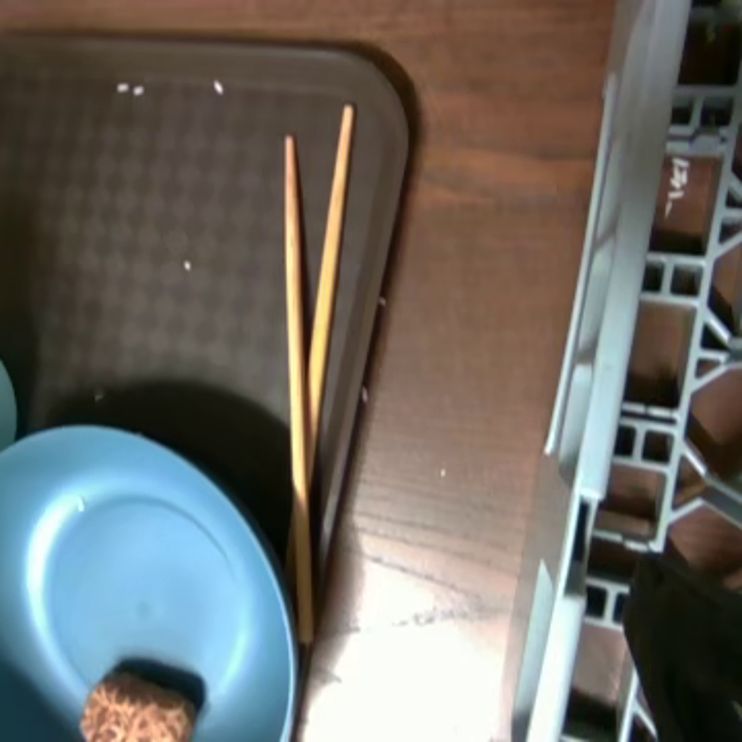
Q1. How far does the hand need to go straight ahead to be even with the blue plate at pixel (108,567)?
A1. 21.2 centimetres.

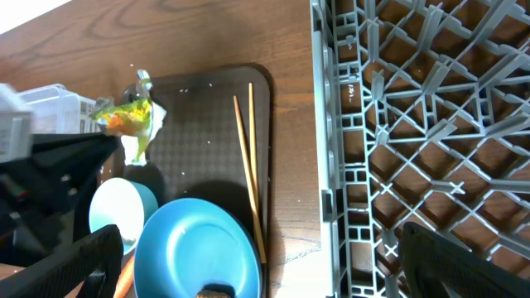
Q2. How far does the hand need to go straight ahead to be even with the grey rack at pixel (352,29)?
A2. 30.3 centimetres.

